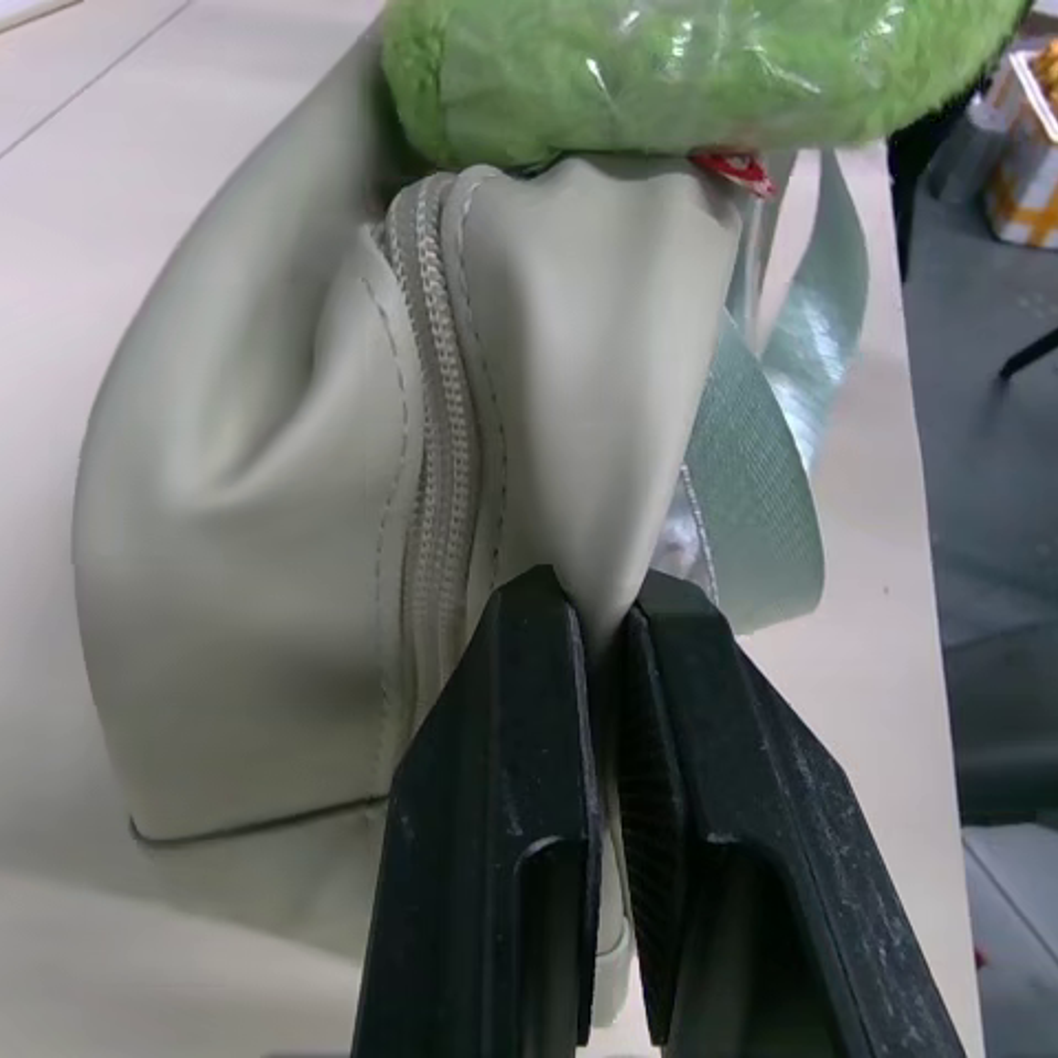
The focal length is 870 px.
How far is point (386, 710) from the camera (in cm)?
11.3
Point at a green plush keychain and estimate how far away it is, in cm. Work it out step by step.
Location: (503, 82)
Opposite edges: (391, 83), (966, 83)
Size in the image = 966 - 391 = 575 px
True size ≈ 7.2 cm
Depth = focal length × true size / size in the image = 870 × 7.2 / 575 = 10.9 cm
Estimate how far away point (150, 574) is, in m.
0.105
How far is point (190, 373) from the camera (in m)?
0.104
